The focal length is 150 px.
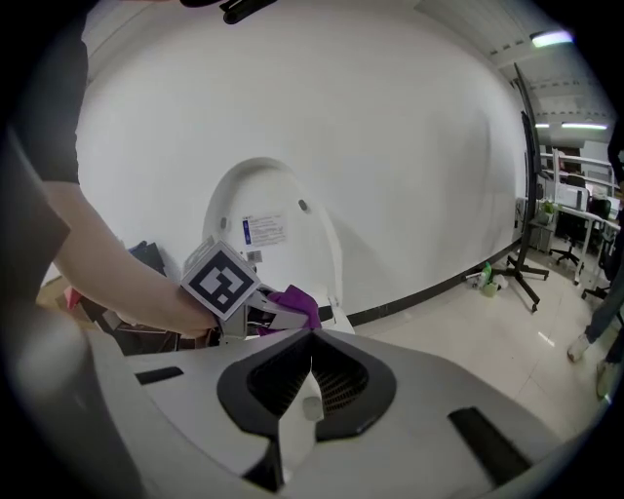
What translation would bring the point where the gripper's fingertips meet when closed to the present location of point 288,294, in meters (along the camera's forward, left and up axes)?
(0.139, 0.036, -0.025)

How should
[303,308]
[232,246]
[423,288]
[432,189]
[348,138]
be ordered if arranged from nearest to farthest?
1. [303,308]
2. [232,246]
3. [348,138]
4. [432,189]
5. [423,288]

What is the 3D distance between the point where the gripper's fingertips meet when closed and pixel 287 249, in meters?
0.408

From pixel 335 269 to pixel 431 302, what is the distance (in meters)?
1.032

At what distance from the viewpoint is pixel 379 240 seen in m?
0.742

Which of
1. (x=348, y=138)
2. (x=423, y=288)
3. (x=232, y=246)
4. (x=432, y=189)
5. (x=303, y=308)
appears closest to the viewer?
(x=303, y=308)

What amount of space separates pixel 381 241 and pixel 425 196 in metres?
0.390

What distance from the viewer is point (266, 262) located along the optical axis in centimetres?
50.2

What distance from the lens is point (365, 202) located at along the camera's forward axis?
67.0 centimetres

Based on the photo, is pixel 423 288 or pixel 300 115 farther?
pixel 423 288

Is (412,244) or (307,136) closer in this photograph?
(307,136)

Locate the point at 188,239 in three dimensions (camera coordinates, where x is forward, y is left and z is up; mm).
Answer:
(573, 588, 50)

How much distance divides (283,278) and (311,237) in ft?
0.592

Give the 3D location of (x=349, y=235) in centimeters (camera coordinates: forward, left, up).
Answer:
(70.7, -17.8, 7.1)

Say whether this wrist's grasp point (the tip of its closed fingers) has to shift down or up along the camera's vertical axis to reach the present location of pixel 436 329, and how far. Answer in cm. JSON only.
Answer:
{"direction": "down", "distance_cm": 47.6}

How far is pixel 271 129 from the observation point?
50.9 centimetres

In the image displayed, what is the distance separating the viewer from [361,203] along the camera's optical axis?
0.669 m

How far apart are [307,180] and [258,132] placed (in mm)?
303

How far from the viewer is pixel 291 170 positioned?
0.436m

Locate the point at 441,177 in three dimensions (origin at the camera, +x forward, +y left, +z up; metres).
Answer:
(0.682, -0.785, 0.443)

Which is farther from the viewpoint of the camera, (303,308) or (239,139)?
(239,139)

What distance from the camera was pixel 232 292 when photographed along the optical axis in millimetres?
159

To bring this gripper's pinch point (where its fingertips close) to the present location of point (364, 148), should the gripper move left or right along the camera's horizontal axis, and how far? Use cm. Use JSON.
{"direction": "right", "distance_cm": 24.5}

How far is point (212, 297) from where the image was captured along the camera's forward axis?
14.7cm

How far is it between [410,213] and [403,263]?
300mm

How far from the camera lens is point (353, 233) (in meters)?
0.707

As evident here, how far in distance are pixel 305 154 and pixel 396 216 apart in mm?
552
